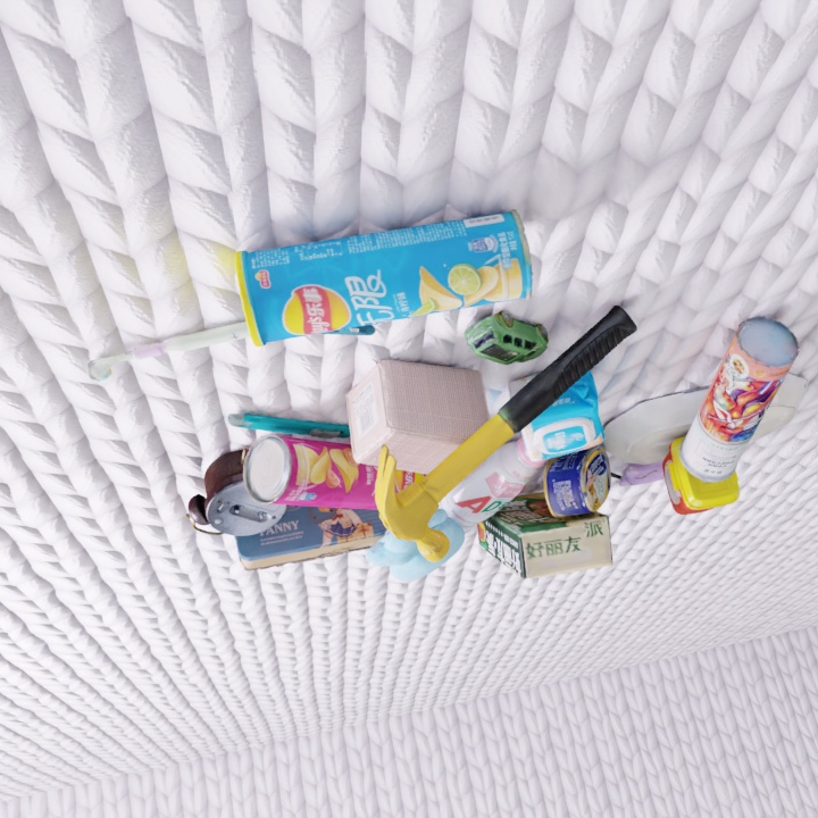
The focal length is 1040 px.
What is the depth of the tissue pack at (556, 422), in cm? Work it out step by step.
Endpoints: (519, 434), (599, 413)
Actual size ≈ 8.8 cm
Size in pixels = sqrt((599 - 519)^2 + (434 - 413)^2) = 83 px
Distance from the camera = focal length * actual size / size in pixels = 1040 * 8.8 / 83 = 110.3 cm
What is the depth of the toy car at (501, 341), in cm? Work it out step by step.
Endpoints: (469, 326), (543, 352)
Actual size ≈ 7.3 cm
Size in pixels = sqrt((543 - 469)^2 + (352 - 326)^2) = 78 px
Distance from the camera = focal length * actual size / size in pixels = 1040 * 7.3 / 78 = 97.3 cm
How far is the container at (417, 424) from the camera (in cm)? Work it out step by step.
Endpoints: (347, 416), (489, 416)
Actual size ≈ 13.7 cm
Size in pixels = 489 - 347 = 142 px
Distance from the camera = focal length * actual size / size in pixels = 1040 * 13.7 / 142 = 100.3 cm
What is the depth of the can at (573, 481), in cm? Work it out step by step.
Endpoints: (578, 451), (578, 515)
Actual size ≈ 7.7 cm
Size in pixels = 515 - 451 = 64 px
Distance from the camera = focal length * actual size / size in pixels = 1040 * 7.7 / 64 = 125.1 cm
